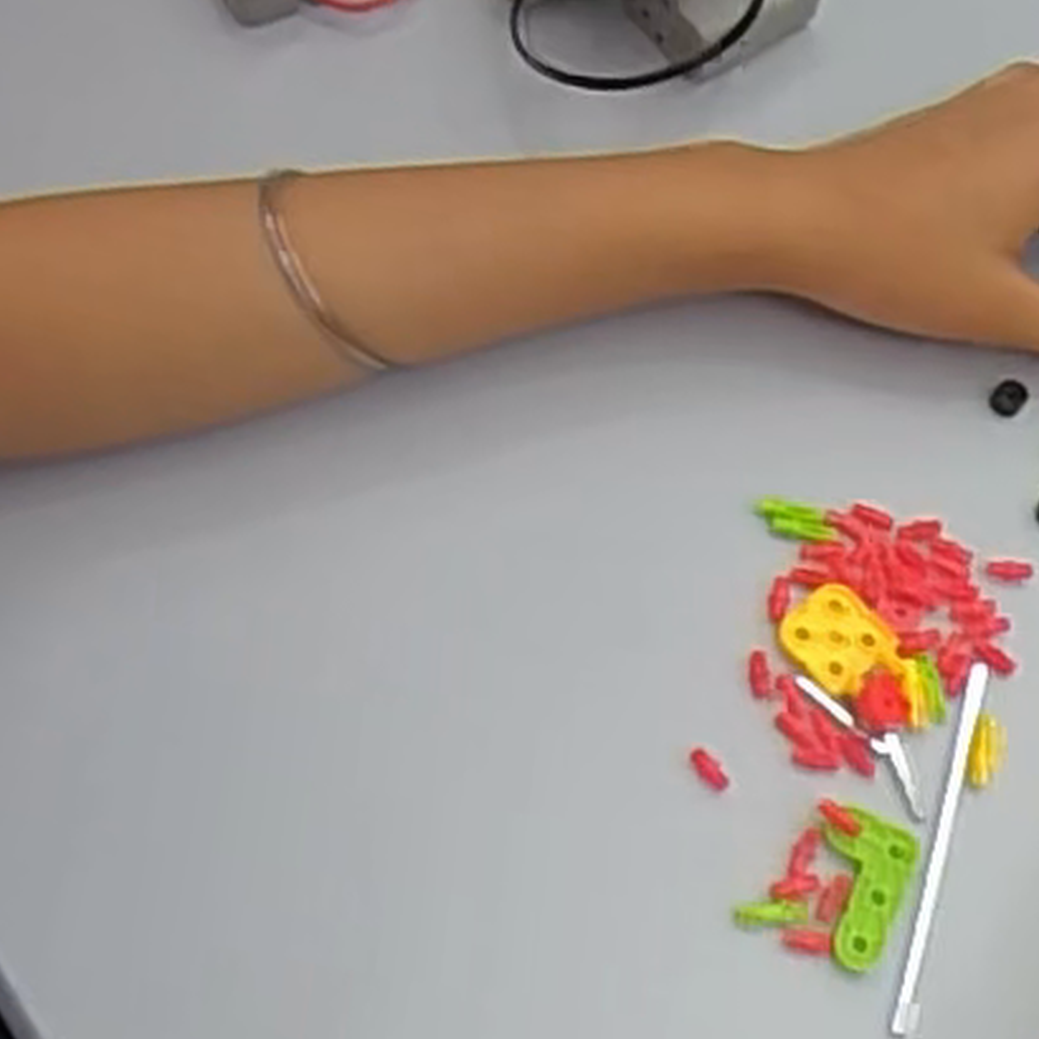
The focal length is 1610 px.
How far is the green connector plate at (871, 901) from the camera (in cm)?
40.8
